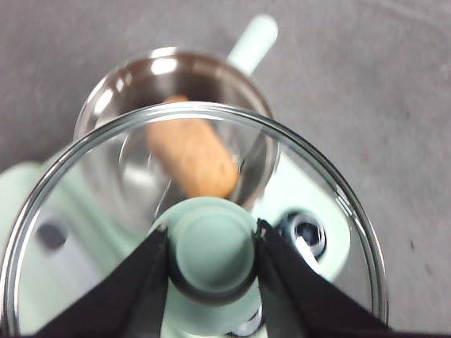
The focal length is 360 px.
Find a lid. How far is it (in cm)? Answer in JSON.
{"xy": [202, 149], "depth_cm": 27.4}
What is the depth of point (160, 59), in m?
0.302
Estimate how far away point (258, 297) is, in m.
0.119
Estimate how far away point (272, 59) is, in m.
0.488
